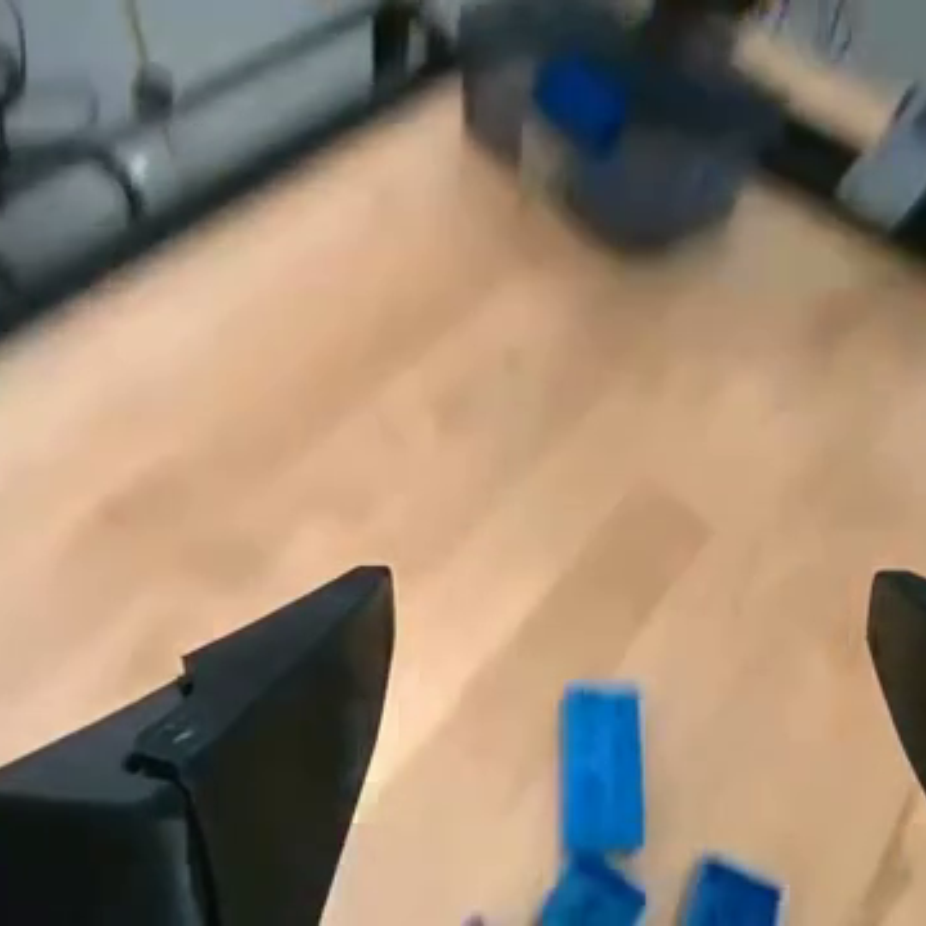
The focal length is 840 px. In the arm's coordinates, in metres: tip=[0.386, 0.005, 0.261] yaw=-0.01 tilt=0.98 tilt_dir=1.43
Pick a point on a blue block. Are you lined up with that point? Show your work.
Blue block: at (598, 767)
Where the gripper would land if lowered vertically: (448, 911)
Gap right in the picture ≈ 0.056 m
Gap up in the picture ≈ 0.053 m
Picture right, in the arm's axes = (cos(yaw), sin(yaw)) = (cos(-0.01), sin(-0.01)) = (1.000, -0.010)
Picture up, in the arm's axes = (-sin(yaw), cos(yaw)) = (0.010, 1.000)
Move = gap right × picture right + gap up × picture up = 0.056 × (1.000, -0.010) + 0.053 × (0.010, 1.000) = (0.057, 0.052) m
Goal = tip + move = (0.386, 0.005) + (0.057, 0.052) = (0.443, 0.057) m
Length of the move = √(0.057² + 0.052²) = 0.077 m
Lined up (within 0.02 m)? 0.077 ≥ 0.02, so no
